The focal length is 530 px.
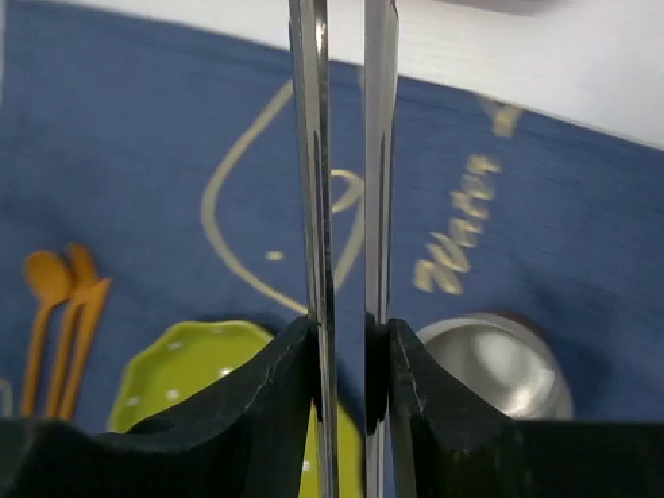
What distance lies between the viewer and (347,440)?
32.6cm

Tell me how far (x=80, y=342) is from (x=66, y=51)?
22.3 cm

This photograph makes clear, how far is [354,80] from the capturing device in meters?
0.33

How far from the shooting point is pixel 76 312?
1.396 feet

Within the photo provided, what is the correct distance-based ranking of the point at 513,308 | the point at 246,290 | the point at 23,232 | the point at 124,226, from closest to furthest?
the point at 513,308 < the point at 246,290 < the point at 124,226 < the point at 23,232

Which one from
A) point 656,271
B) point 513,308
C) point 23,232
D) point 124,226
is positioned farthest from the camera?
point 23,232

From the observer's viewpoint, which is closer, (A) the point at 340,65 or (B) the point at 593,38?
(B) the point at 593,38

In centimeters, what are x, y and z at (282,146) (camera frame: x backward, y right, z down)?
(-35.4, -3.2, -6.7)

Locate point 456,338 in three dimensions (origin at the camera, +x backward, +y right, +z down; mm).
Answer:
(-259, 62, 44)

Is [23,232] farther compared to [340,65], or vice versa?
[23,232]

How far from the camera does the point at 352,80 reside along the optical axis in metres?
0.33

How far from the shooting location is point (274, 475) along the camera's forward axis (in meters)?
0.09

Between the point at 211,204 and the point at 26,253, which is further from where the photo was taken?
the point at 26,253

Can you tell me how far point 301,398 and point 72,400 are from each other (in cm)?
37.5

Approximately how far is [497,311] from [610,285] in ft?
0.20

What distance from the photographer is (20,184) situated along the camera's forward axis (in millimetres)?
442

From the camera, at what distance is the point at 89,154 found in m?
0.41

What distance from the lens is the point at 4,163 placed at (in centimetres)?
44.9

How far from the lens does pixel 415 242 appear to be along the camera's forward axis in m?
0.32

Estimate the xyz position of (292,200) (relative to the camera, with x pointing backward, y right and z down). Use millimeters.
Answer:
(-352, -26, -32)

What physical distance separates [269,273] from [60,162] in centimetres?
20.0

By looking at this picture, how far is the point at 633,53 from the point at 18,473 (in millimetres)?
324

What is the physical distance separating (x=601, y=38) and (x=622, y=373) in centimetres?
18.2
